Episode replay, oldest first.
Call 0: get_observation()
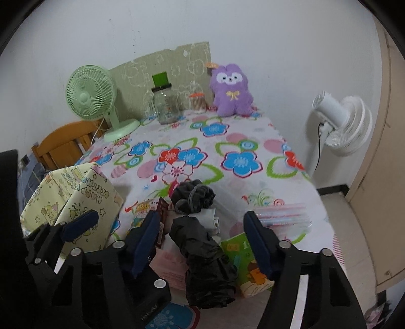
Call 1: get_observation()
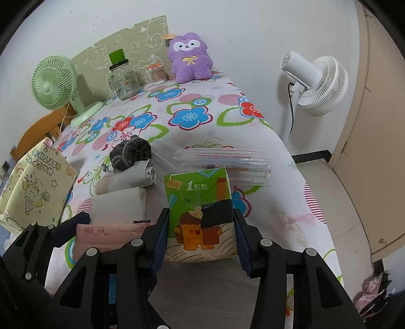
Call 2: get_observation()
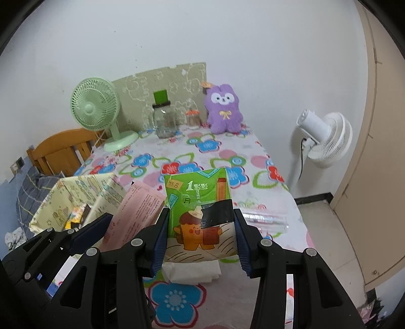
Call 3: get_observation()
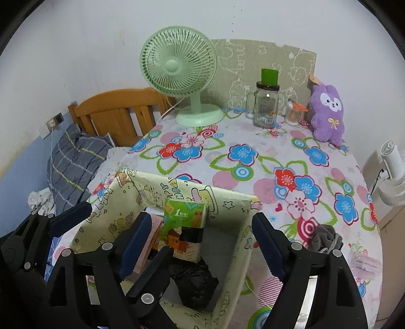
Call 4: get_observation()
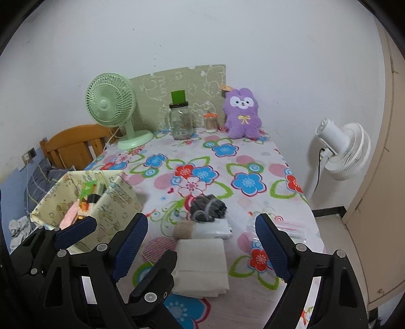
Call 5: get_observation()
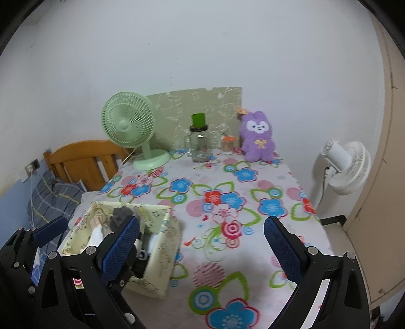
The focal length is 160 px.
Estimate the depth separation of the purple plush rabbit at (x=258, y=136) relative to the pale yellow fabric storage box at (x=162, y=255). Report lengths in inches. About 13.9 inches.
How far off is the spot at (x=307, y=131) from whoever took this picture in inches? About 24.9 inches.
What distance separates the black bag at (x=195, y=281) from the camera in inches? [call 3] About 5.8 inches.
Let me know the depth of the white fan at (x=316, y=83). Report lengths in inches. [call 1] About 15.2 inches.
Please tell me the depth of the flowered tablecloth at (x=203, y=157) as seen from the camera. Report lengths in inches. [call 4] About 18.2 inches.
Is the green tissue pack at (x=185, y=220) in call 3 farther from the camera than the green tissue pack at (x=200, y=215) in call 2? Yes.
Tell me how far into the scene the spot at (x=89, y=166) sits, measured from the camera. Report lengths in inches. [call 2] About 19.8 inches.
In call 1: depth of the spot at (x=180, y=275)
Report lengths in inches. About 4.4 inches.
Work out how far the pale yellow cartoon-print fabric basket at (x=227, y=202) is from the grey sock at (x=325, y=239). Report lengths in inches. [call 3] About 6.8 inches.
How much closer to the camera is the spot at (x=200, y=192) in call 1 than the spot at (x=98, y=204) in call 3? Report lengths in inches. 2.4 inches.
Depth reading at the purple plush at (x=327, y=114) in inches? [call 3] About 13.6 inches.
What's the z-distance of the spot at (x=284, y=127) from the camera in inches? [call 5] About 25.4 inches.
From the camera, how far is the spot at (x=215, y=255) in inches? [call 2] About 3.7 inches.
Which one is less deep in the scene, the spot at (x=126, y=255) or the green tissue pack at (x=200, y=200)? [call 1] The spot at (x=126, y=255).
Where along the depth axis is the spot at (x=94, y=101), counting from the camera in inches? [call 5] About 25.1 inches.
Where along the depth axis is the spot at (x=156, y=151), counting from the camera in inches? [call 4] About 20.9 inches.
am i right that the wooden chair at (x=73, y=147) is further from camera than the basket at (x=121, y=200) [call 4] Yes.
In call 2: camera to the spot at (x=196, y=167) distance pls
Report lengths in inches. About 16.5 inches.
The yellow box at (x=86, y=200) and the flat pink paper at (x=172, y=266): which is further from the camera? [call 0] The yellow box.
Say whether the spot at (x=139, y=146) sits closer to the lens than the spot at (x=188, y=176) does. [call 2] No.
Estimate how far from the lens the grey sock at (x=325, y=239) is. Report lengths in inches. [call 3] About 6.6 inches.
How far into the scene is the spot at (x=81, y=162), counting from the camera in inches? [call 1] About 10.0 inches.
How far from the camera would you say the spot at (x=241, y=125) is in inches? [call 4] About 20.6 inches.
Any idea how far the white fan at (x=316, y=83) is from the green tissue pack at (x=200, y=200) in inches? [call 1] About 24.3 inches.
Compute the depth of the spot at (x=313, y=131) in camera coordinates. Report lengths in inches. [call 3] About 17.0 inches.
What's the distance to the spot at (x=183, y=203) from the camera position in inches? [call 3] About 7.1 inches.
